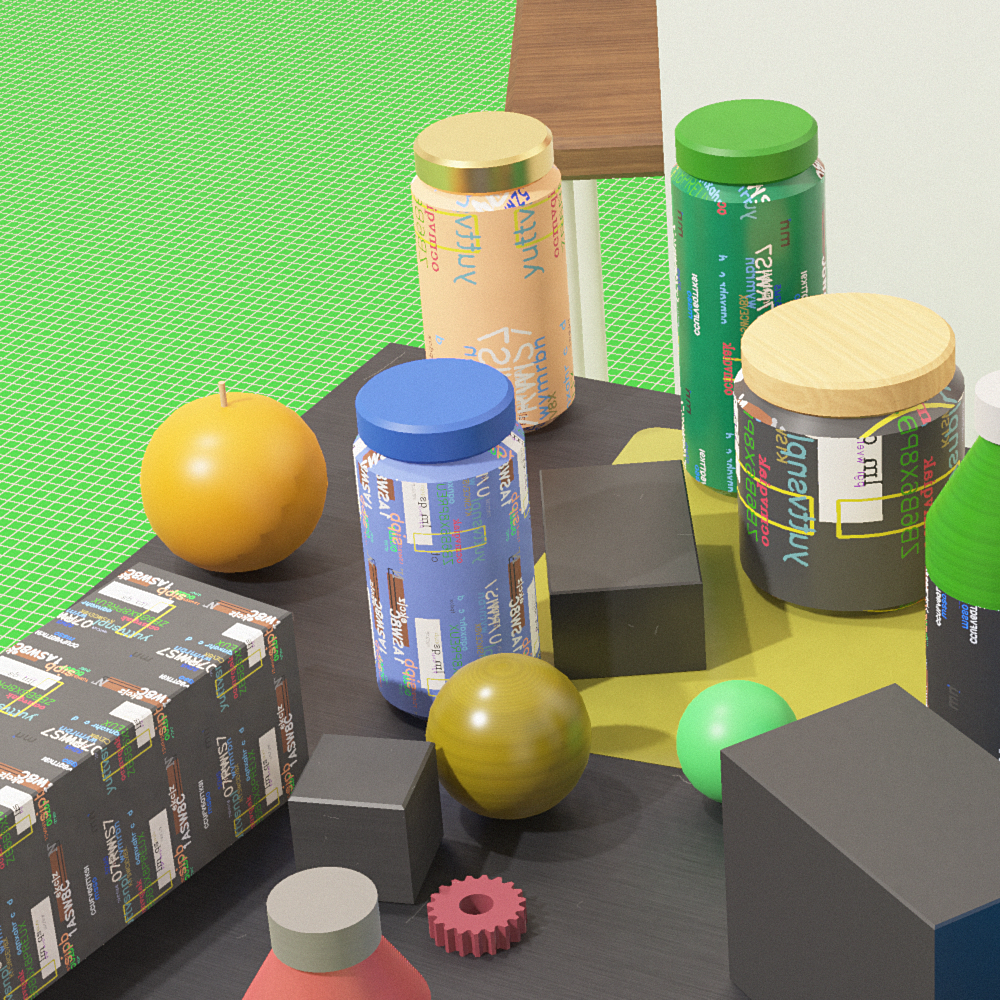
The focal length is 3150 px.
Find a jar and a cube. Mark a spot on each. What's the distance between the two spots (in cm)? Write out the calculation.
Jar: pixel (496, 255), depth ≈ 128.6 cm
Cube: pixel (369, 811), depth ≈ 102.9 cm
Offset in the image plane ≈ 20.6 cm
Depth offset = 128.6 - 102.9 = 25.7 cm
Total distance = √(offset in the image plane² + depth offset²) = √(20.6² + 25.7²) = 32.9 cm
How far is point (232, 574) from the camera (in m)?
1.25
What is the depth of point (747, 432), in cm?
117.0
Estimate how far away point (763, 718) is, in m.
1.06
